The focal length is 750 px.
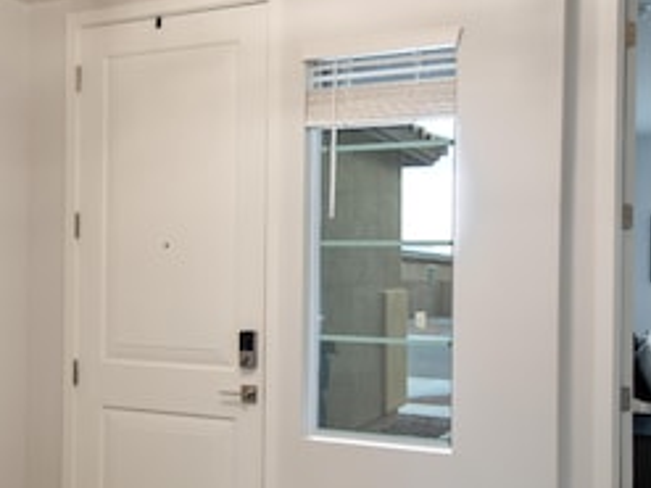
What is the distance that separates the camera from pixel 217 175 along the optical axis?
2964 mm

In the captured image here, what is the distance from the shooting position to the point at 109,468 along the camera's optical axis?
10.2ft

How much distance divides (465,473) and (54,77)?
2362 millimetres

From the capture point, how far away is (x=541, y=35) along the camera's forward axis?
2.49 meters

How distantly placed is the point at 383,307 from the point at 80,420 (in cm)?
142

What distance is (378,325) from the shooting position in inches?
108

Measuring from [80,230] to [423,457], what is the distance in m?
1.71

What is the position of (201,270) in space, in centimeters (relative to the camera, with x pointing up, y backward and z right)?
(-11, -298, -49)

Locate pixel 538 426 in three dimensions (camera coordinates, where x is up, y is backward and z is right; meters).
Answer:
(-0.60, -2.42, 0.70)

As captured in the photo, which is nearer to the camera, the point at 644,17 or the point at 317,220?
the point at 317,220

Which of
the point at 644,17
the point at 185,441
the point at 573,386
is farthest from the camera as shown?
the point at 644,17

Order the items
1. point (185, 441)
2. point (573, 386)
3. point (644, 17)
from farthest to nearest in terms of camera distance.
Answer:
point (644, 17) → point (185, 441) → point (573, 386)

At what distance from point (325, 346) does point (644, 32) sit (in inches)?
112

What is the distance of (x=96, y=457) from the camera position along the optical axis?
3132 mm

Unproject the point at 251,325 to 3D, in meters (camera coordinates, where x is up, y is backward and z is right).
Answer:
(-0.32, -2.88, -0.28)

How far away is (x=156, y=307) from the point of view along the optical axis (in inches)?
120

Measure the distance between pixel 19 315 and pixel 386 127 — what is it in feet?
5.87

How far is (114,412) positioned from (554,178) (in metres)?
1.98

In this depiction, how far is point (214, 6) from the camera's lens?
3.01 m

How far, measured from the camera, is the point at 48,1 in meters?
3.34

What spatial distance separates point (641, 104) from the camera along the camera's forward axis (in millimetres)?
5975

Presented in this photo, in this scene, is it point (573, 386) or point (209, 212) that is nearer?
point (573, 386)
